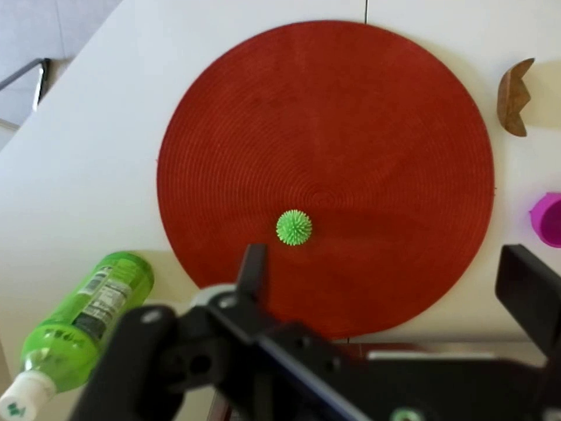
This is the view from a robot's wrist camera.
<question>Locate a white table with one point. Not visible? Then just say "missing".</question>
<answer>(x=63, y=193)</answer>
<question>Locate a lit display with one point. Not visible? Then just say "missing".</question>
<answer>missing</answer>
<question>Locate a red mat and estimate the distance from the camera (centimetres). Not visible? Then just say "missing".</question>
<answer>(x=338, y=116), 45.0 centimetres</answer>
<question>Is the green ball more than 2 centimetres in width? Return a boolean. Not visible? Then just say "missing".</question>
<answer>True.</answer>
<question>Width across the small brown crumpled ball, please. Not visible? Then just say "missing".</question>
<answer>missing</answer>
